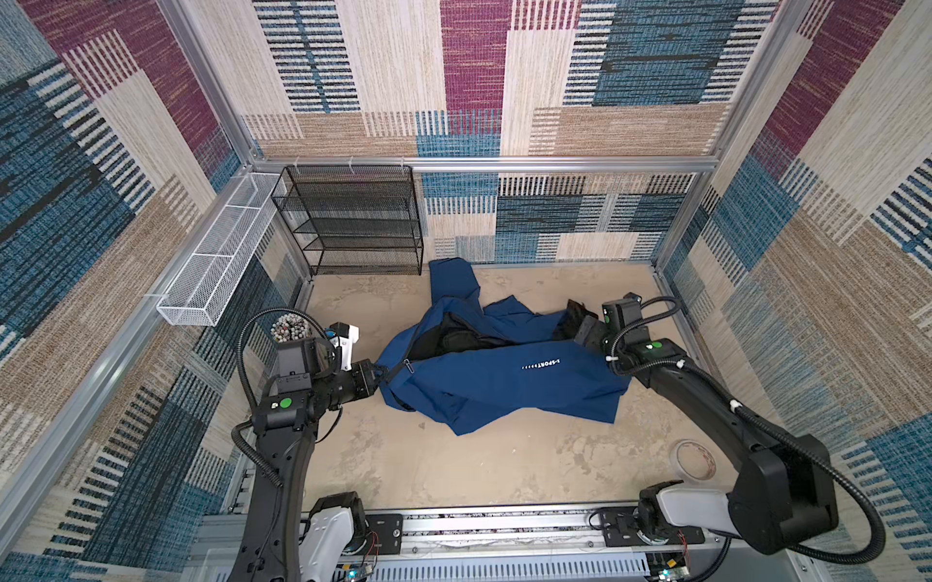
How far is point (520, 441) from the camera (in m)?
0.87
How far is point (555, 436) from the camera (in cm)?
87.6
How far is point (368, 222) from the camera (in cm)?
113.0
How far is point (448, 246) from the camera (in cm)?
120.3
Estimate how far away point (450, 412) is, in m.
0.87
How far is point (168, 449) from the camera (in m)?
0.69
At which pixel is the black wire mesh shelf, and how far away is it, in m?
(346, 219), 1.119 m
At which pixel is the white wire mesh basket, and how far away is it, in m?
(198, 296), 0.713 m
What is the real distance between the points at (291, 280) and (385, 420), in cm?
58.0
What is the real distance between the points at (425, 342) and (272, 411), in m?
0.43
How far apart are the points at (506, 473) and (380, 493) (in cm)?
27.8
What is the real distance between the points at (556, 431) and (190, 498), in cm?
79.0
